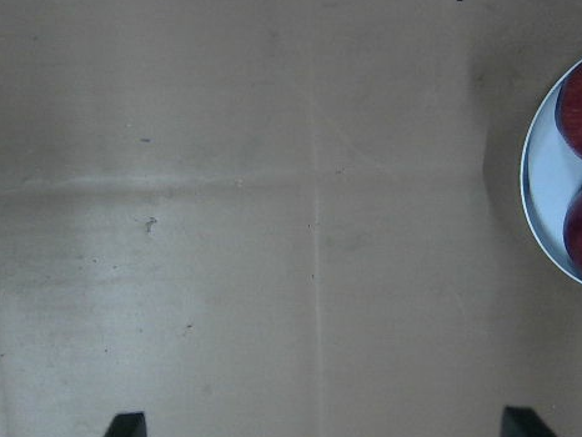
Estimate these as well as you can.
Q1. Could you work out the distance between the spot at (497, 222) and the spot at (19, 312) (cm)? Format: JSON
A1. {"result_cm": 36.0}

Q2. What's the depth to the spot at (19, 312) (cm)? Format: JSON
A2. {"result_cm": 43.0}

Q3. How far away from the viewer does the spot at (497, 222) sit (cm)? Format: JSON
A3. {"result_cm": 42.2}

